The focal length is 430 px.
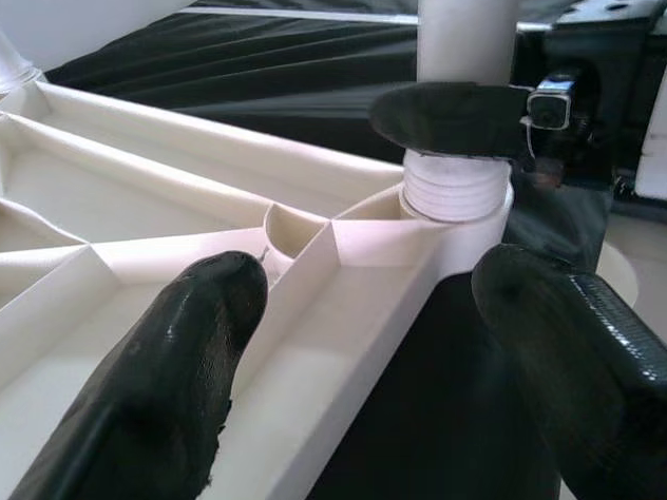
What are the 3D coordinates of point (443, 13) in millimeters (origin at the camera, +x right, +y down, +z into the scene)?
(40, -85, 155)

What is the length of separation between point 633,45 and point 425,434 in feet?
0.496

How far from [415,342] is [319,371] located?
0.173ft

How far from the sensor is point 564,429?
7.0 centimetres

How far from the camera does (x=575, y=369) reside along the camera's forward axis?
66 mm

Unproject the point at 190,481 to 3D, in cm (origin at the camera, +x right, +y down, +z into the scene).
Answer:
(-2.1, 3.4, 6.4)

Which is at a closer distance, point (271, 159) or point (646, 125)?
point (646, 125)

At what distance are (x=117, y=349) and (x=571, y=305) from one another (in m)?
0.069

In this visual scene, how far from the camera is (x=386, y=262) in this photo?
0.214 metres

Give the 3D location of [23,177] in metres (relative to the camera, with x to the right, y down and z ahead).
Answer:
(-0.261, -0.061, 0.366)

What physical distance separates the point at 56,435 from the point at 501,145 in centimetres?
14.9

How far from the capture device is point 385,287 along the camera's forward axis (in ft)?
0.672

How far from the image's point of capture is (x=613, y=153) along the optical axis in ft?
0.463

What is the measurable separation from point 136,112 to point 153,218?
5.37 inches

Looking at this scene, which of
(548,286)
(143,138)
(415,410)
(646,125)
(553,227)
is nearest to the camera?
(548,286)

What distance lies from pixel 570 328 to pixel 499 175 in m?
0.140

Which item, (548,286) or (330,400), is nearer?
(548,286)

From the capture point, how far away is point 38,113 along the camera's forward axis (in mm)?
442

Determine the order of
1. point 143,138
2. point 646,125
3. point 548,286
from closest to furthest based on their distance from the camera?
point 548,286, point 646,125, point 143,138

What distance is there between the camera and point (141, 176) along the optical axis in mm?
318

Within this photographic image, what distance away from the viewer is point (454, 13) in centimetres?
15.3

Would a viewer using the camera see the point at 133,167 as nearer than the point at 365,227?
No

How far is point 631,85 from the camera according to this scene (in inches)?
5.06
